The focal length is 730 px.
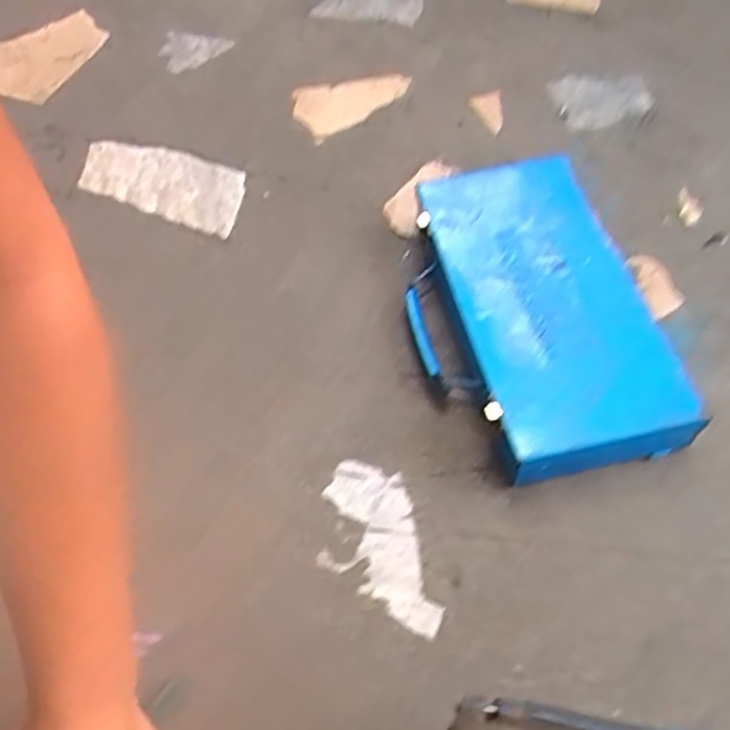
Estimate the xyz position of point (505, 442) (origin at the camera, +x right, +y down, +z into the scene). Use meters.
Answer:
(0.105, 0.058, 0.546)

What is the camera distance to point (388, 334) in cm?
66.9

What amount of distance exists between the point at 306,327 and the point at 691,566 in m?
0.376

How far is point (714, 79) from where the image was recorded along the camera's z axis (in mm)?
860

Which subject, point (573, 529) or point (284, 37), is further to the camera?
point (284, 37)

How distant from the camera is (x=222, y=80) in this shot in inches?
35.84

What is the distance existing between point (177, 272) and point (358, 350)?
0.201 metres

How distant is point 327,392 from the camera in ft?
2.091

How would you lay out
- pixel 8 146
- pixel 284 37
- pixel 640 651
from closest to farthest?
pixel 8 146
pixel 640 651
pixel 284 37

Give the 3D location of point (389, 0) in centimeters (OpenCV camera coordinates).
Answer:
(3.3, -48.5, 98.5)

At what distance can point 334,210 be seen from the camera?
2.438ft

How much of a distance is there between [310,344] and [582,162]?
0.325 meters

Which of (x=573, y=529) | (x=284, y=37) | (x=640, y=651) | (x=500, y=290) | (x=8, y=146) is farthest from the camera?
(x=284, y=37)

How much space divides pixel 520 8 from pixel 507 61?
0.108m

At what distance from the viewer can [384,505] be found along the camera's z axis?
0.572 meters

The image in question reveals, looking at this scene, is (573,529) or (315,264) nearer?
(573,529)

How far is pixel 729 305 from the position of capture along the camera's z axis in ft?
2.134

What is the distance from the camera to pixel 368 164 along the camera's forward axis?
75.8 cm

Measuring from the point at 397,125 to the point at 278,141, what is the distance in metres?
0.136

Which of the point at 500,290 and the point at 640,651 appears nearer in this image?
the point at 640,651

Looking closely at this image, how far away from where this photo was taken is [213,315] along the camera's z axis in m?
0.688

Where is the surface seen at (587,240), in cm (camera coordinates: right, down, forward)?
(19.7, -11.0, 64.8)

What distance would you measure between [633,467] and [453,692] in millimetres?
221
